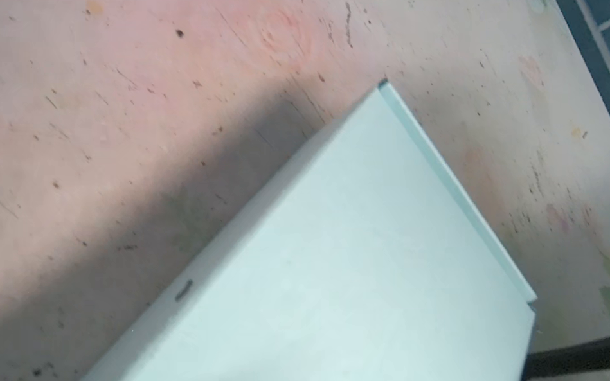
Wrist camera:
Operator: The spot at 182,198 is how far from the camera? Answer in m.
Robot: Maybe 0.146m.
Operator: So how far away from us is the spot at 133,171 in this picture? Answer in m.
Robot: The spot at 133,171 sits about 0.138m away.
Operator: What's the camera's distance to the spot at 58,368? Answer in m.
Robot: Approximately 0.099m.
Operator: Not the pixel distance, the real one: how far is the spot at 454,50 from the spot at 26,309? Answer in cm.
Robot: Best guess: 31.8cm.
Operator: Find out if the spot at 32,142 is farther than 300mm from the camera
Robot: no
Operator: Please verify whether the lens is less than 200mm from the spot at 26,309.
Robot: yes
